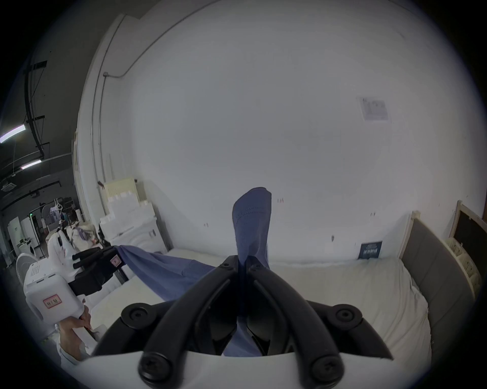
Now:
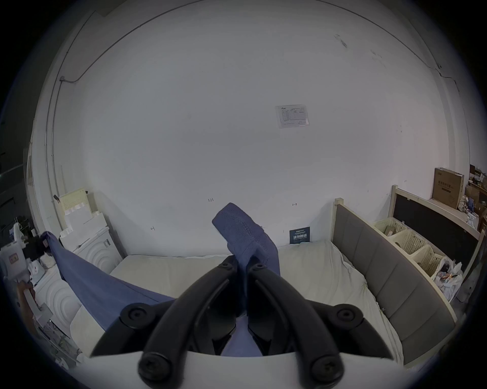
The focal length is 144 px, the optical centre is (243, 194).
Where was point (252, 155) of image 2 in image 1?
[332, 149]
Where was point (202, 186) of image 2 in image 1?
[270, 181]
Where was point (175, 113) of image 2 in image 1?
[238, 97]
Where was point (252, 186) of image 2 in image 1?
[330, 187]
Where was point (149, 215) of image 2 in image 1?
[203, 209]
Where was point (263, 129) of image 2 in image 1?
[343, 118]
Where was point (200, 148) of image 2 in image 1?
[270, 136]
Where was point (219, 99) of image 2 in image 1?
[290, 81]
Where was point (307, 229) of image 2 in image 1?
[379, 243]
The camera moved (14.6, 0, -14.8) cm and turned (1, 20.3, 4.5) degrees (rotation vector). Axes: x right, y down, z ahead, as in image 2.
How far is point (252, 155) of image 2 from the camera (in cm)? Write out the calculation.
In image 1: (332, 149)
Lens distortion: too large to triangulate
Depth by eye ≈ 95.1 cm
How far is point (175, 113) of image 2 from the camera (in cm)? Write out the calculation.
In image 1: (238, 97)
Lens distortion: too large to triangulate
Depth by eye ≈ 88.4 cm
